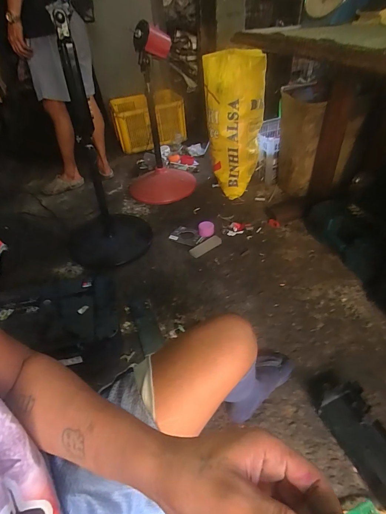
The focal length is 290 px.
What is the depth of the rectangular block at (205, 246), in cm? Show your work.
Endpoints: (190, 255), (220, 237)
Physical size ~ 15.1 cm
Apparent size = sqrt((220 - 190)**2 + (255 - 237)**2) = 35 px
Depth = focal length * physical size / apparent size = 290 * 15.1 / 35 = 125.1 cm
